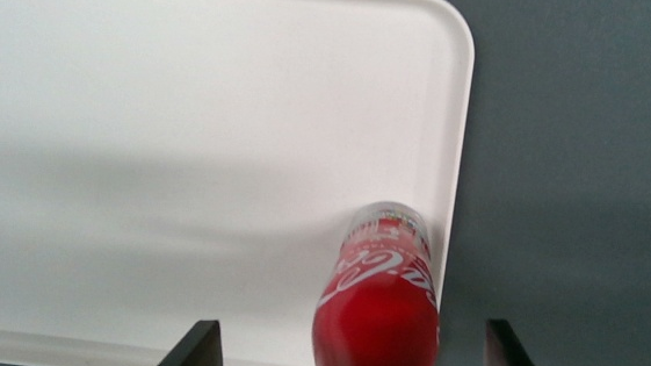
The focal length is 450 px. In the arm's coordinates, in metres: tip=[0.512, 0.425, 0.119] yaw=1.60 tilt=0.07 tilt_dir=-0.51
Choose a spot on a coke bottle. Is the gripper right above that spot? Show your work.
Coke bottle: pixel (378, 342)
Spot straight below the gripper: (348, 328)
Offset right in the image ~ 0.011 m
Offset up in the image ~ -0.001 m
Image right, in the arm's axes = (cos(yaw), sin(yaw)) = (cos(1.60), sin(1.60)) = (-0.029, 1.000)
Image up, in the arm's axes = (-sin(yaw), cos(yaw)) = (-1.000, -0.029)
Move = offset right * image right + offset up * image up = 0.011 * (-0.029, 1.000) + (-0.001) * (-1.000, -0.029) = (0.001, 0.011) m
Target = tip + move = (0.512, 0.425) + (0.001, 0.011) = (0.513, 0.436) m
Length of the move = sqrt(0.001**2 + 0.011**2) = 0.011 m
Lined up (within 0.02 m)? 0.011 < 0.02, so yes
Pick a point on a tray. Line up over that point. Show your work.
Tray: pixel (210, 128)
Spot straight below the gripper: (348, 328)
Offset right in the image ~ -0.098 m
Offset up in the image ~ 0.060 m
Image right, in the arm's axes = (cos(yaw), sin(yaw)) = (cos(1.60), sin(1.60)) = (-0.029, 1.000)
Image up, in the arm's axes = (-sin(yaw), cos(yaw)) = (-1.000, -0.029)
Move = offset right * image right + offset up * image up = -0.098 * (-0.029, 1.000) + 0.060 * (-1.000, -0.029) = (-0.057, -0.100) m
Target = tip + move = (0.512, 0.425) + (-0.057, -0.100) = (0.455, 0.325) m
Length of the move = sqrt((-0.057)**2 + (-0.100)**2) = 0.115 m
Already lined up (within 0.02 m)? 0.115 >= 0.02, so no
